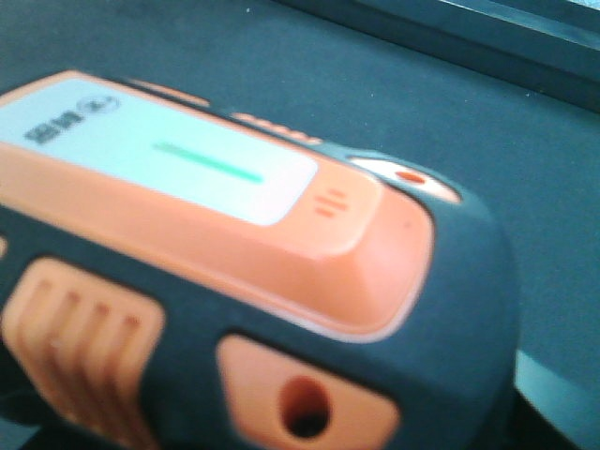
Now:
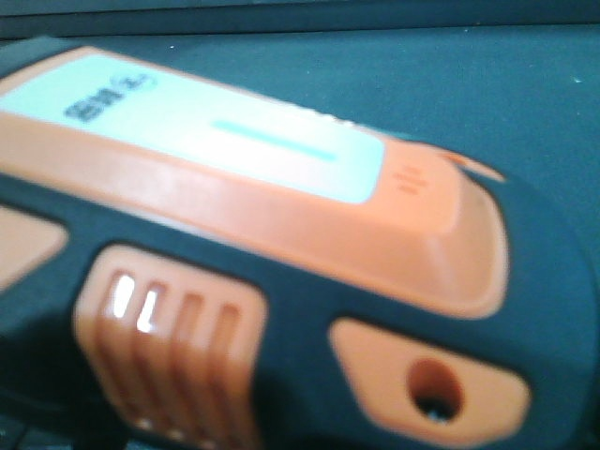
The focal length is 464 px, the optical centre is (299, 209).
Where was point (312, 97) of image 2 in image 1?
[370, 128]
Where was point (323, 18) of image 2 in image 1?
[401, 33]
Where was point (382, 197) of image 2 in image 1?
moved
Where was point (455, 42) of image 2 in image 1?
[514, 106]
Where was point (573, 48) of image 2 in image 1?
out of view
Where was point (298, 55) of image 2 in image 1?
[366, 69]
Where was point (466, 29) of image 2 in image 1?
[528, 93]
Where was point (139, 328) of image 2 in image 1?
moved
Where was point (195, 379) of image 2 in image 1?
moved
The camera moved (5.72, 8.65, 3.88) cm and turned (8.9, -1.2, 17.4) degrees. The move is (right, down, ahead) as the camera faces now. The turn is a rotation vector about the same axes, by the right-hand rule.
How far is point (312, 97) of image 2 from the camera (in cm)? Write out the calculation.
Match in image 1: (370, 128)
Lens distortion: small
With the camera's turn undone = (370, 128) rotated by (-8.9, 1.2, -17.4) degrees = (362, 181)
Shift in y = 181 - 97 = 84 px
Pixels from centre = 181 - 209 = -28 px
Depth = (focal length · move down - pixels from centre · move ahead) / shift = (464 · 8.65 - (-28) · 3.88) / 84 = (4013.6 - (-108.64)) / 84 = 4122.24 / 84 = 49.1 cm
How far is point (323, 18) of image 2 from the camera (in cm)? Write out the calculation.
Match in image 1: (401, 33)
Lens distortion: small
With the camera's turn undone = (401, 33) rotated by (-8.9, 1.2, -17.4) degrees = (362, 88)
Shift in y = 88 - 18 = 70 px
Pixels from centre = 88 - 209 = -121 px
Depth = (focal length · move down - pixels from centre · move ahead) / shift = (464 · 8.65 - (-121) · 3.88) / 70 = (4013.6 - (-469.48)) / 70 = 4483.08 / 70 = 64.0 cm
